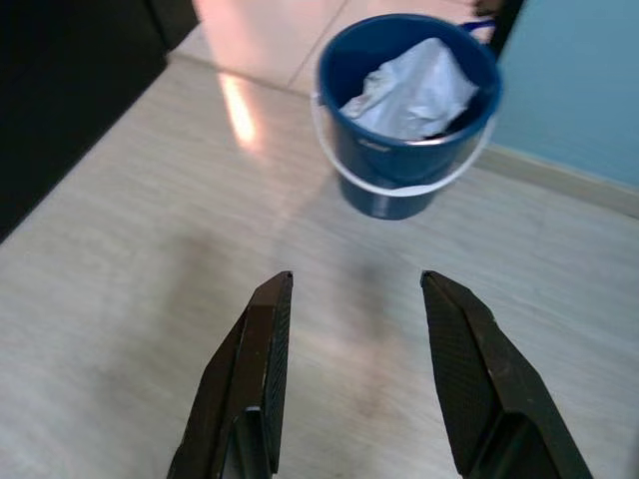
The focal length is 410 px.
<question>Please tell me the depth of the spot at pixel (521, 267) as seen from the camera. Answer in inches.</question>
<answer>30.9 inches.</answer>
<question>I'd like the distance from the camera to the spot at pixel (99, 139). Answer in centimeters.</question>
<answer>95.3 centimeters.</answer>
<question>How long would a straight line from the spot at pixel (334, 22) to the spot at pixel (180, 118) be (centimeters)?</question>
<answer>50.6 centimeters.</answer>
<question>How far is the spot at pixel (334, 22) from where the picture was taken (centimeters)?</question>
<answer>111.1 centimeters.</answer>
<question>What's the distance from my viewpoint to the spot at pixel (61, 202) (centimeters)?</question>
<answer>89.0 centimeters.</answer>
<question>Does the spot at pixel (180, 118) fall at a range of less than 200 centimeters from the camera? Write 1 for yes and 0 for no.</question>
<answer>1</answer>
